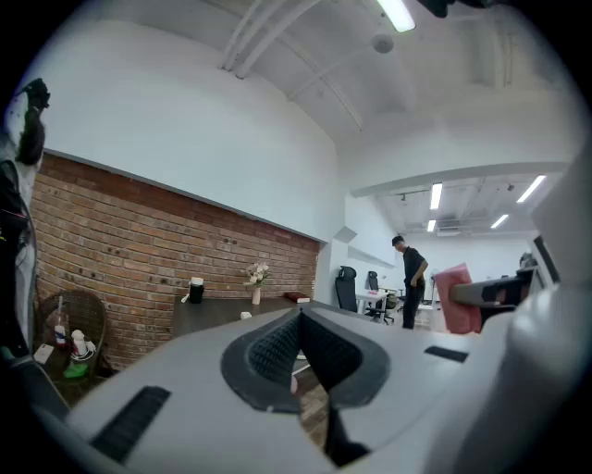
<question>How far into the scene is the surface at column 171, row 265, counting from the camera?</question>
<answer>0.72 m</answer>
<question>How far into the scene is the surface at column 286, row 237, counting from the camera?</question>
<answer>1.42 m</answer>
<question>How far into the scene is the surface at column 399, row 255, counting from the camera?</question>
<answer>5.03 m</answer>
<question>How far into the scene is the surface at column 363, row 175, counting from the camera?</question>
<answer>1.64 m</answer>
